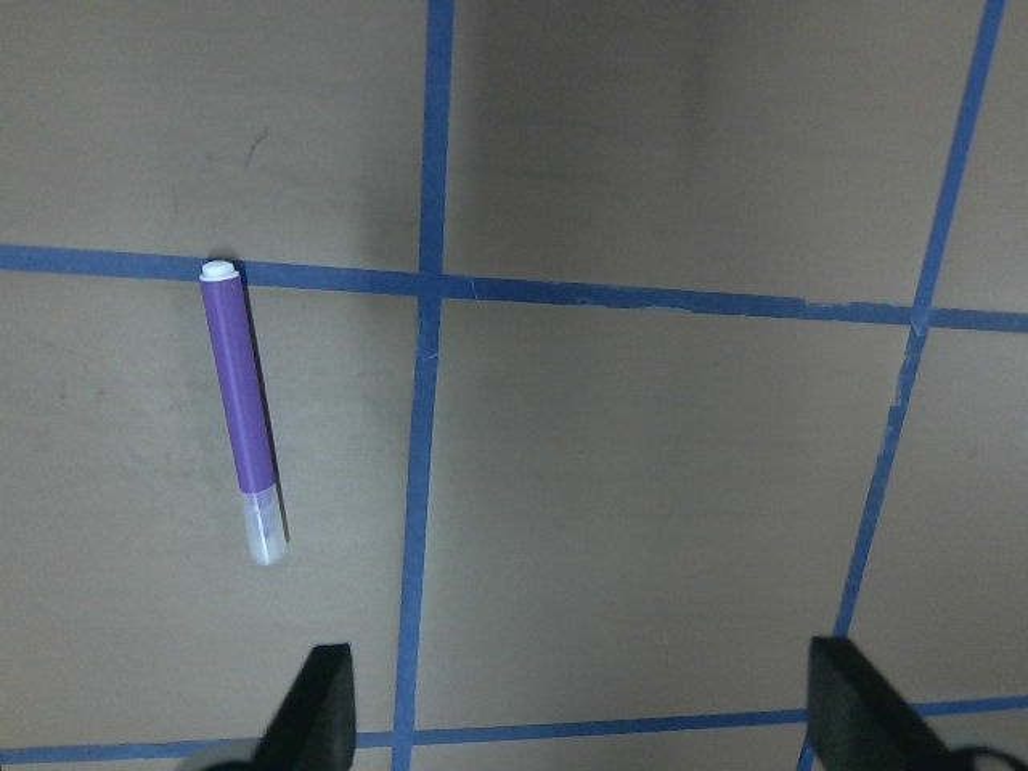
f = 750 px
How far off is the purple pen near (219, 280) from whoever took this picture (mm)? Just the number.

300

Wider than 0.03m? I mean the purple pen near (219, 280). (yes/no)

No

